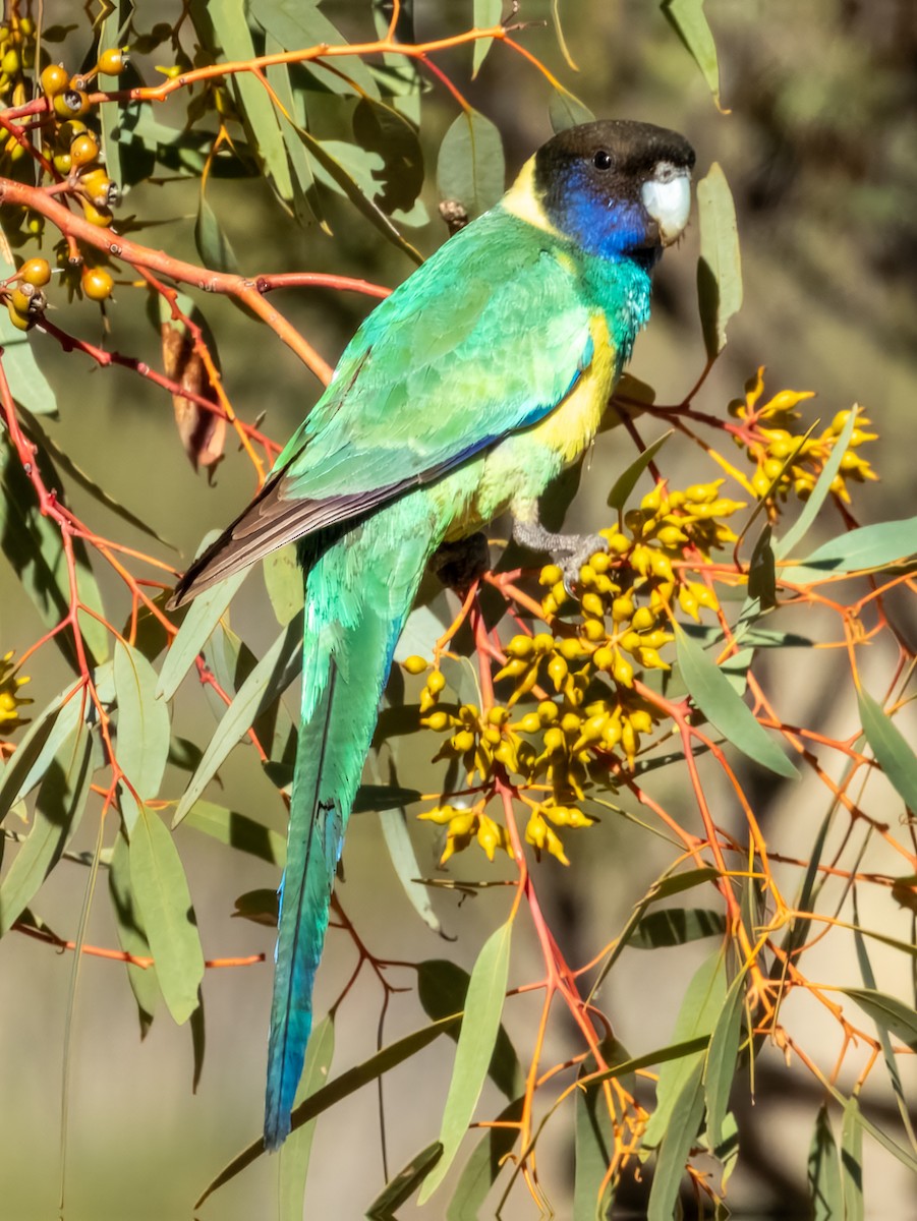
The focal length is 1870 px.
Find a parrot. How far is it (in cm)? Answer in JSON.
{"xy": [442, 471], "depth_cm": 62.7}
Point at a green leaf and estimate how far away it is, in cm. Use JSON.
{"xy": [474, 1048], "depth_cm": 56.6}
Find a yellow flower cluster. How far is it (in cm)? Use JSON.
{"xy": [580, 671], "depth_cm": 57.4}
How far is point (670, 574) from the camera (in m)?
0.56
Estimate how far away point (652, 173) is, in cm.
67.6
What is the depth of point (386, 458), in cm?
61.7
